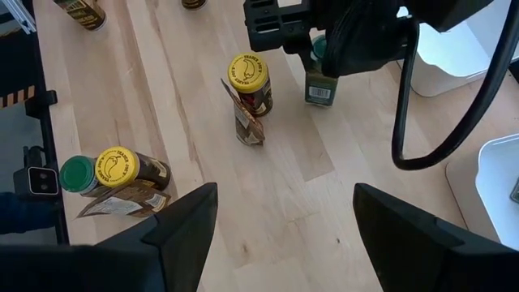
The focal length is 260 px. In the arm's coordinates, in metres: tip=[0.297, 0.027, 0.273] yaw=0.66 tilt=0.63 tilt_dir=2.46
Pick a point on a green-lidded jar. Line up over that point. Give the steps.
Green-lidded jar: pixel (319, 84)
Where the gripper would land: (300, 208)
Gap right in the image ≈ 0.032 m
Gap up in the image ≈ 0.157 m
Image right, in the arm's axes = (cos(yaw), sin(yaw)) = (cos(0.66), sin(0.66)) = (0.790, 0.613)
Image up, in the arm's axes = (-sin(yaw), cos(yaw)) = (-0.613, 0.790)
Move = gap right × image right + gap up × image up = 0.032 × (0.790, 0.613) + 0.157 × (-0.613, 0.790) = (-0.071, 0.144) m
New position = tip + move = (0.297, 0.027) + (-0.071, 0.144) = (0.226, 0.171) m
Distance to move = √((-0.071)² + 0.144²) = 0.161 m
Lined up before moving (within 0.02 m)? 0.161 ≥ 0.02, so no
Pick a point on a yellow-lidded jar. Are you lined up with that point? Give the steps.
Yellow-lidded jar: pixel (247, 72)
Where the gripper would land: (300, 208)
Gap right in the image ≈ -0.055 m
Gap up in the image ≈ 0.156 m
Image right, in the arm's axes = (cos(yaw), sin(yaw)) = (cos(0.66), sin(0.66)) = (0.790, 0.613)
Image up, in the arm's axes = (-sin(yaw), cos(yaw)) = (-0.613, 0.790)
Move = gap right × image right + gap up × image up = -0.055 × (0.790, 0.613) + 0.156 × (-0.613, 0.790) = (-0.139, 0.090) m
New position = tip + move = (0.297, 0.027) + (-0.139, 0.090) = (0.158, 0.117) m
Distance to move = √((-0.139)² + 0.090²) = 0.166 m
Lined up (within 0.02 m)? 0.166 ≥ 0.02, so no
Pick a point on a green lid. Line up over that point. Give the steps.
Green lid: pixel (76, 173)
Where the gripper would land: (300, 208)
Gap right in the image ≈ -0.258 m
Gap up in the image ≈ 0.036 m
Image right, in the arm's axes = (cos(yaw), sin(yaw)) = (cos(0.66), sin(0.66)) = (0.790, 0.613)
Image up, in the arm's axes = (-sin(yaw), cos(yaw)) = (-0.613, 0.790)
Move = gap right × image right + gap up × image up = -0.258 × (0.790, 0.613) + 0.036 × (-0.613, 0.790) = (-0.226, -0.130) m
New position = tip + move = (0.297, 0.027) + (-0.226, -0.130) = (0.071, -0.103) m
Distance to move = √((-0.226)² + (-0.130)²) = 0.261 m
Lined up before moving (within 0.02 m)? 0.261 ≥ 0.02, so no
